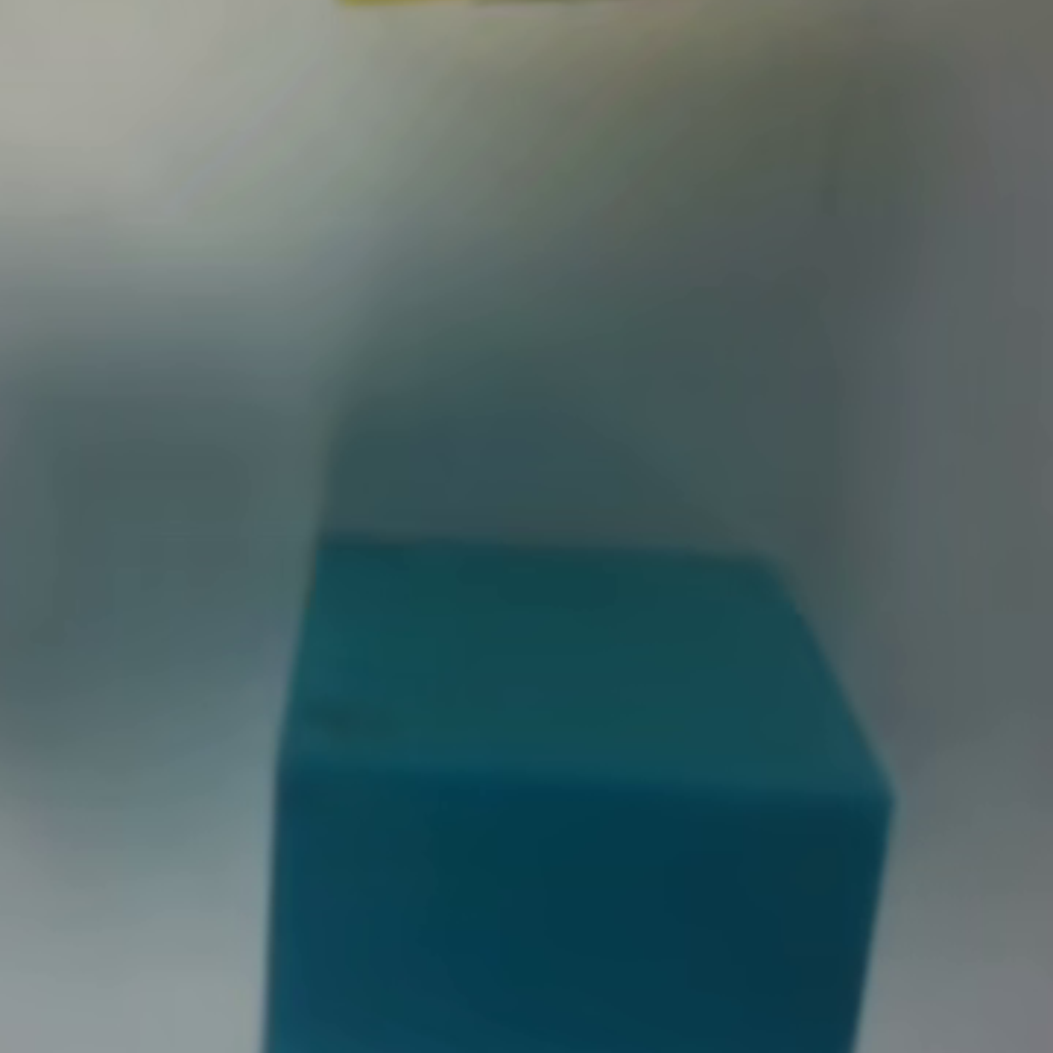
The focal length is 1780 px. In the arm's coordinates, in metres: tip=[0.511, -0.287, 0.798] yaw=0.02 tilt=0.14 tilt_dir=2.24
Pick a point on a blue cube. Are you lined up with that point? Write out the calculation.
Blue cube: pixel (563, 867)
Going straight down, the gripper lands at: (370, 989)
Error right in the image ≈ 0.013 m
Error up in the image ≈ 0.010 m
Image right, in the arm's axes = (cos(yaw), sin(yaw)) = (cos(0.02), sin(0.02)) = (1.000, 0.020)
Image up, in the arm's axes = (-sin(yaw), cos(yaw)) = (-0.020, 1.000)
Move = error right · image right + error up · image up = 0.013 · (1.000, 0.020) + 0.010 · (-0.020, 1.000) = (0.013, 0.010) m
Goal = tip + move = (0.511, -0.287) + (0.013, 0.010) = (0.524, -0.277) m
Length of the move = √(0.013² + 0.010²) = 0.016 m
Lined up (within 0.02 m)? 0.016 < 0.02, so yes
